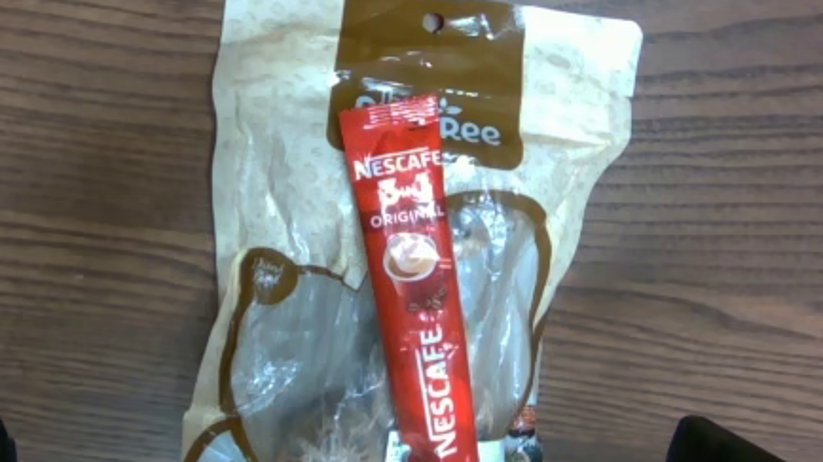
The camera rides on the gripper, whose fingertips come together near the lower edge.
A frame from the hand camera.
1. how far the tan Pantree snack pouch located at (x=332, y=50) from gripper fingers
That's about 16.3 cm.
